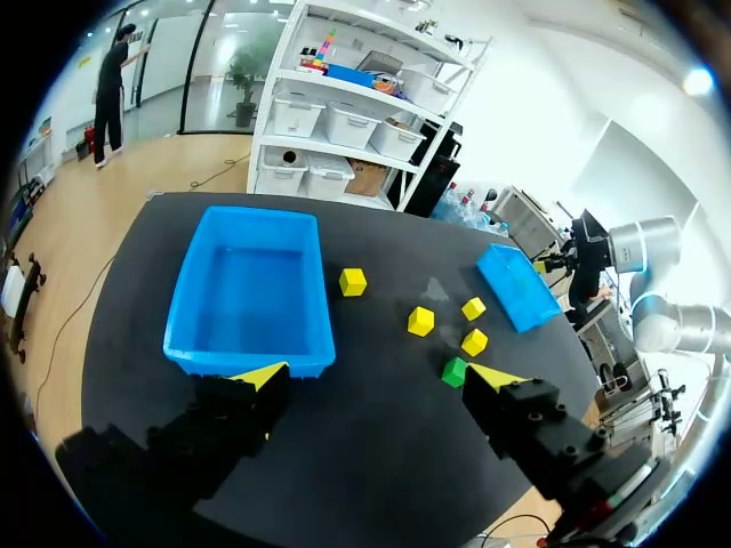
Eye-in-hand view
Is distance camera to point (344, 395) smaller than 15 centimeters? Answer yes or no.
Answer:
No.
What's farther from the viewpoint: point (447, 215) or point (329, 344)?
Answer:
Point (447, 215).
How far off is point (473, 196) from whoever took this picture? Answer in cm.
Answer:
Approximately 235 centimeters.
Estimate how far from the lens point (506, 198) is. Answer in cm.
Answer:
Approximately 242 centimeters.
